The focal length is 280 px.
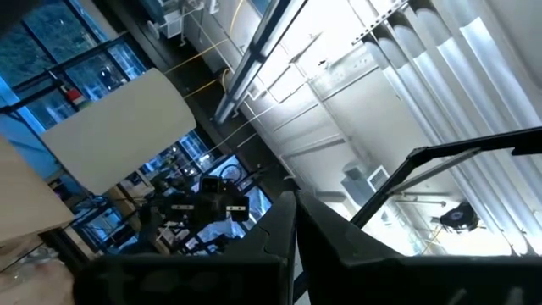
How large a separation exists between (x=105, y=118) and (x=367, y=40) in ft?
6.299

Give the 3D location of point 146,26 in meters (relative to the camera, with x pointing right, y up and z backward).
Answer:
(-1.945, 1.986, -4.204)

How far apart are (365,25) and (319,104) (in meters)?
1.256

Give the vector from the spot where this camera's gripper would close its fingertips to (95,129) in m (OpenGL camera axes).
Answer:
(-0.334, 0.067, -0.388)

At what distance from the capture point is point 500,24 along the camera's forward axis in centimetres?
139.4

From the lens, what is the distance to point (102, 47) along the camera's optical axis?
13.091 ft

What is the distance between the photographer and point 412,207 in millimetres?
2964

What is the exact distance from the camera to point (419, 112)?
1816mm

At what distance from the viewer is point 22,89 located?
3.660 metres

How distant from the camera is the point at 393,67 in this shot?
6.125 feet

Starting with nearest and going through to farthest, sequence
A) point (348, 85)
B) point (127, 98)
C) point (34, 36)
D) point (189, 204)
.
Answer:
point (127, 98)
point (189, 204)
point (348, 85)
point (34, 36)

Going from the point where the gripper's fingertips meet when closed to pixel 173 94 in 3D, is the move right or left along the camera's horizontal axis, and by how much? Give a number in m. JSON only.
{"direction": "left", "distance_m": 0.210}

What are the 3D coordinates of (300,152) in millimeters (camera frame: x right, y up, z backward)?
(431, 37, -4325)

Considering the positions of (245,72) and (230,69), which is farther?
(230,69)

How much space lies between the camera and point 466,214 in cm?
224.2

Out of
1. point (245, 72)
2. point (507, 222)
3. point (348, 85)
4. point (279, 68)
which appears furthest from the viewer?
point (279, 68)

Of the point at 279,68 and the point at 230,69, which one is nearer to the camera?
the point at 279,68

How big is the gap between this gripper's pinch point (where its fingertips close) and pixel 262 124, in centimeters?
463.4

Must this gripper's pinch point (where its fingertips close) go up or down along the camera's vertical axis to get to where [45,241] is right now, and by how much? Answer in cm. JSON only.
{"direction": "down", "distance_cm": 18.2}

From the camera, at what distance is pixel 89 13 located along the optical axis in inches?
153.85

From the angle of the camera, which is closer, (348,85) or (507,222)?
(507,222)

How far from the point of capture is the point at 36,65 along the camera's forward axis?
12.196 ft

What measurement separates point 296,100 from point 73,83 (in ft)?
10.502

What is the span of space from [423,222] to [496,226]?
114.4 cm

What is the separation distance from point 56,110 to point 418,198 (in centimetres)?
478.6

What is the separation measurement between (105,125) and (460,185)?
209.5cm

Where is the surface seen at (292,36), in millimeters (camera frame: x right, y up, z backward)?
(198, 1186, -2740)
